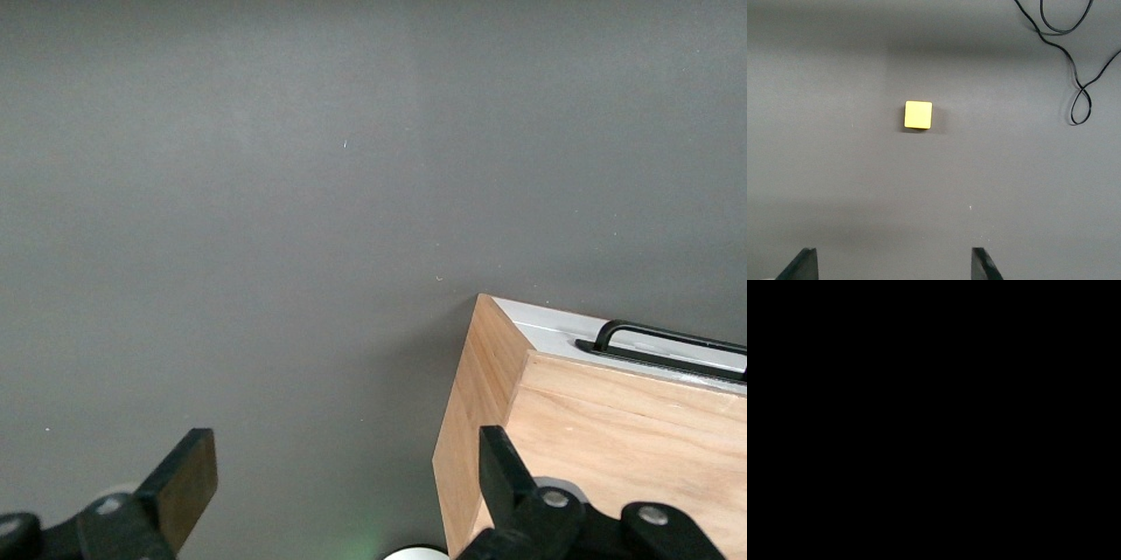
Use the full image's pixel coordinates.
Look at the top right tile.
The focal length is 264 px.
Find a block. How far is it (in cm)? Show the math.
Position in the image: (918, 115)
Edge pixels: (917, 129), (919, 101)
Size in the image = sqrt((919 - 917)^2 + (129 - 101)^2) = 28 px
Real size ≈ 5.3 cm
Distance = focal length * real size / size in the image = 264 * 5.3 / 28 = 50.0 cm
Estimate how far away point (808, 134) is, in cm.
57.2
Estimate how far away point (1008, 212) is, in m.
0.569
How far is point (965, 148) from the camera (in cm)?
55.7
